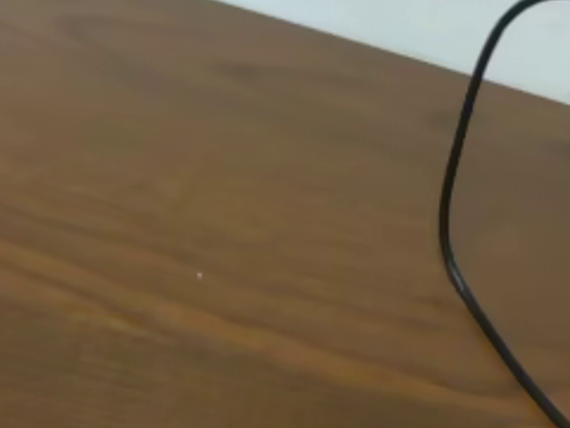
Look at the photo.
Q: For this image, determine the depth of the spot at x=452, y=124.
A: 50.7 centimeters
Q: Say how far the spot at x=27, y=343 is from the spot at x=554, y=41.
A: 42.7 centimeters
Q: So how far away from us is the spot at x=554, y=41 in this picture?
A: 55.8 centimeters
